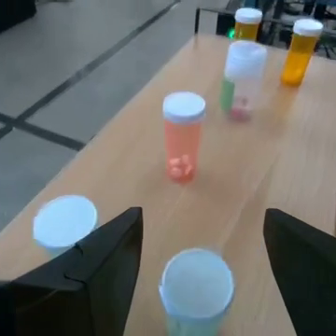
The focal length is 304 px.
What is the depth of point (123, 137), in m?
0.250
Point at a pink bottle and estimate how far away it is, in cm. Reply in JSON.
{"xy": [182, 135], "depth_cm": 19.6}
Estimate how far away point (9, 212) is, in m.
1.386
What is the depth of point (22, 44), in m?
2.562
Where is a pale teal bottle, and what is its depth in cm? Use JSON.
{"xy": [197, 285], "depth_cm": 10.5}
